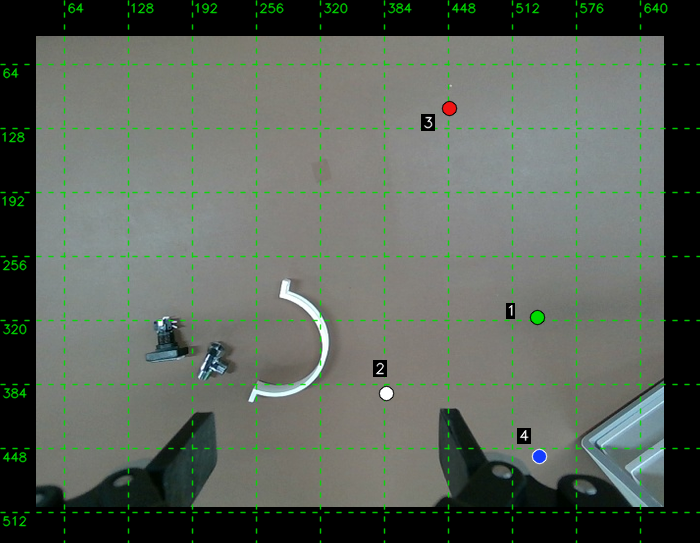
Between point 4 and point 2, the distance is 10 inches.
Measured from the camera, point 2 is 23 inches away.
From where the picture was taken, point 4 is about 23 inches away.
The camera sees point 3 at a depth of 21 inches.
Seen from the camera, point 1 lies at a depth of 22 inches.
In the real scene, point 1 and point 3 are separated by 13 inches, point to point.
